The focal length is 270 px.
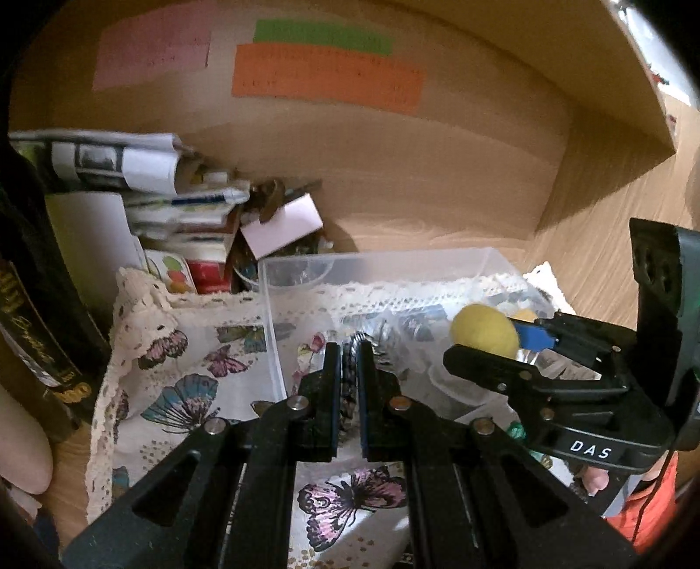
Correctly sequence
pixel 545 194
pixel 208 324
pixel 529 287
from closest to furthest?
1. pixel 208 324
2. pixel 529 287
3. pixel 545 194

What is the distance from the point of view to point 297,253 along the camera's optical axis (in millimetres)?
273

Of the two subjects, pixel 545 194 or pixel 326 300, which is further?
pixel 545 194

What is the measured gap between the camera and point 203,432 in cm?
6.1

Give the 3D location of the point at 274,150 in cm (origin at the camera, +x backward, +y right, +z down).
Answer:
(-25.6, -8.0, -14.2)

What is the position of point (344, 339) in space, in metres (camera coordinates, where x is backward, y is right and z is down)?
(-0.248, -0.005, 0.053)

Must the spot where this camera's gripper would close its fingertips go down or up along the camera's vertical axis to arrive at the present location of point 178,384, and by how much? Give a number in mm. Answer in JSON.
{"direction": "down", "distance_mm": 43}

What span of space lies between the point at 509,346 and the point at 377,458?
108 mm

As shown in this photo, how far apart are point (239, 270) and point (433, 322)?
20.9cm

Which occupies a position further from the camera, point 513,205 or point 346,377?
point 513,205

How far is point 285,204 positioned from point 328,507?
0.796 feet

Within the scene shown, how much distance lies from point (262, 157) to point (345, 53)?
0.146 m

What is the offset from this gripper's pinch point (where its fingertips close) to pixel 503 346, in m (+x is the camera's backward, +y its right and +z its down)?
(-0.001, 0.087, 0.001)

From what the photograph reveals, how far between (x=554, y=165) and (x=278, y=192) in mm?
468

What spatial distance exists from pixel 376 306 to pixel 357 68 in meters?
0.259

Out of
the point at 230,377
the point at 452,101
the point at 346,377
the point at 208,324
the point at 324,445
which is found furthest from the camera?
the point at 452,101

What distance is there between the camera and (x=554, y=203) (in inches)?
14.77

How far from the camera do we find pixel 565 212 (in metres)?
0.357

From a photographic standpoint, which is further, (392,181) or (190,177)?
(392,181)

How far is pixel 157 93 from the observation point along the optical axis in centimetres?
17.0

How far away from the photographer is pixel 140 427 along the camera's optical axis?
0.435ft

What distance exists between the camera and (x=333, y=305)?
27.0 centimetres

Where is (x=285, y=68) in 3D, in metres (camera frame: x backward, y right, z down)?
(-0.201, -0.064, -0.215)

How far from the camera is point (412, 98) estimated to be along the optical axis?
0.822 ft

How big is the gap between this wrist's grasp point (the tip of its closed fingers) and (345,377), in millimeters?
20

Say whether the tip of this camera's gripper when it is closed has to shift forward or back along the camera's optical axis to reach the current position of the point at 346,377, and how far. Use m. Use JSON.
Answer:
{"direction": "back", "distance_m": 0.019}

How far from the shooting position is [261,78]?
20.1cm
